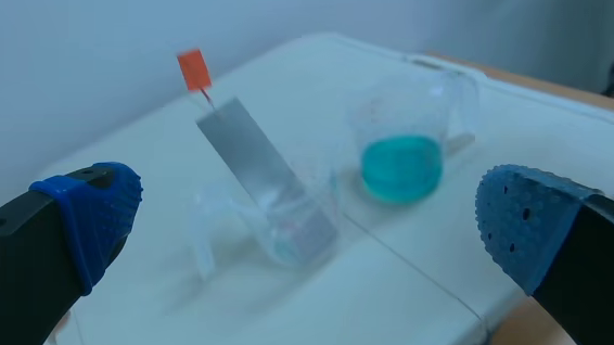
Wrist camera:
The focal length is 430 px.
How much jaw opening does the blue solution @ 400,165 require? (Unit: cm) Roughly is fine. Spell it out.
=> seven centimetres
